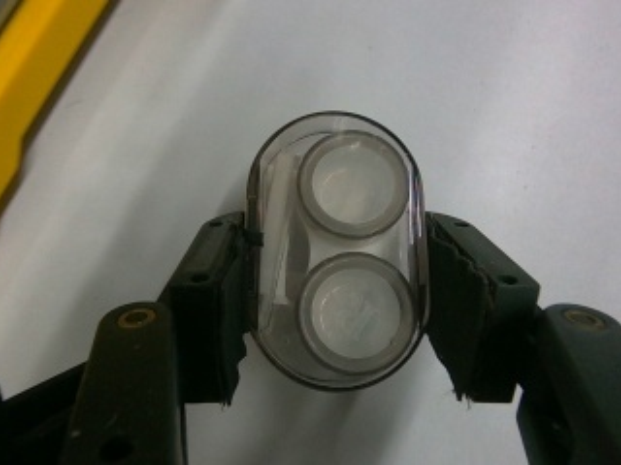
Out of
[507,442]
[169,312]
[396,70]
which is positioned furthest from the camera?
[396,70]

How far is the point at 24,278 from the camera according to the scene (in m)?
0.13

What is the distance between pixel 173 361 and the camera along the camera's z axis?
0.06 metres

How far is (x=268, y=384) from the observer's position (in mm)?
121

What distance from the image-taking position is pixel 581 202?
0.13 meters

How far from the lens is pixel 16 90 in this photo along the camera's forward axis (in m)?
0.12

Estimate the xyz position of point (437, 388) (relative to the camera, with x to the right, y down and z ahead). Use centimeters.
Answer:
(3.6, 4.4, 12.1)

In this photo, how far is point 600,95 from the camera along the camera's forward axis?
138 mm

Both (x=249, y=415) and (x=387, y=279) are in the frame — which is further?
(x=249, y=415)

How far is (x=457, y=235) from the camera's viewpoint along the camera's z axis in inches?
3.41

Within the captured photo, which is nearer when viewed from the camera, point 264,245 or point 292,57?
point 264,245

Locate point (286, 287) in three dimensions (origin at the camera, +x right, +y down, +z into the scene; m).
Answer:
(-0.005, 0.010, 0.079)

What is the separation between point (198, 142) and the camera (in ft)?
0.45

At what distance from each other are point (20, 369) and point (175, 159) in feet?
0.26

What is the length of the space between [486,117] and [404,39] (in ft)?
0.12

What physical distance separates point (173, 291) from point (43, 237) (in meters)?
0.09

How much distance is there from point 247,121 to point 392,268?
0.08 m

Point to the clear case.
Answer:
(334, 260)
